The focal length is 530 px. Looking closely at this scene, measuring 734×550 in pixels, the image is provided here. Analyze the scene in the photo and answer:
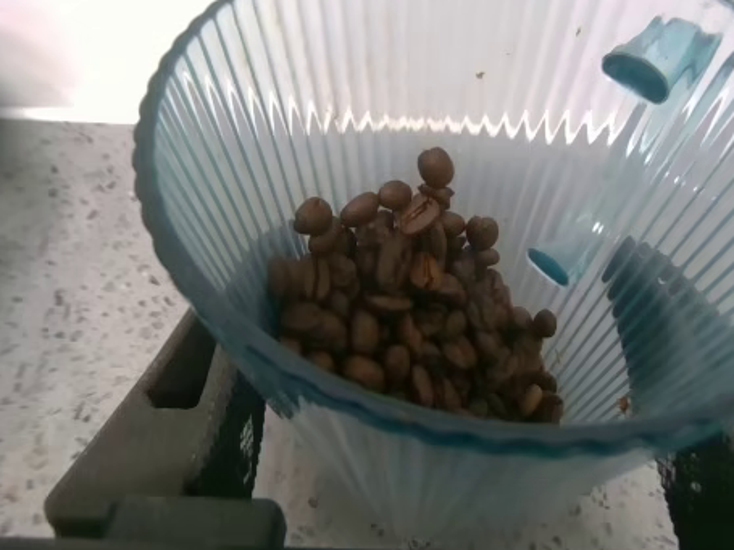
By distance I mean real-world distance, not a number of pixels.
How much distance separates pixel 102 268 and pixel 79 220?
2.4 centimetres

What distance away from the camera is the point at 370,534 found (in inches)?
5.79

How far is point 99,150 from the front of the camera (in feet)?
0.707

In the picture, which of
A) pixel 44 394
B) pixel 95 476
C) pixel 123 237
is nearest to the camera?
pixel 95 476

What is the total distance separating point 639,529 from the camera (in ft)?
0.493

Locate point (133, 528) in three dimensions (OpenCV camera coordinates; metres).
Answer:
(-0.027, 0.029, 0.062)

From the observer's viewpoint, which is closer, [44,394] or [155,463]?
[155,463]

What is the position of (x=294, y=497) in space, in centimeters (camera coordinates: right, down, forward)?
(-2.1, 6.4, 15.2)

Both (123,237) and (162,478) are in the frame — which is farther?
(123,237)

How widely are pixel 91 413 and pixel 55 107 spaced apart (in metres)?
0.131

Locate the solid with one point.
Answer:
(410, 310)

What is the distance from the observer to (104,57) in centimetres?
20.1

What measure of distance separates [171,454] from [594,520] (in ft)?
0.434

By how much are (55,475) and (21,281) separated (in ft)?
0.225

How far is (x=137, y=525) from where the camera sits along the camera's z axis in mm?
63

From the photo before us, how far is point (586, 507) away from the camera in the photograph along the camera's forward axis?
0.153 metres

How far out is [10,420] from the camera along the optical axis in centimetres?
16.1

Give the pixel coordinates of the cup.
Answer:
[376, 126]

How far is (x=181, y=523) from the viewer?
6.3 centimetres
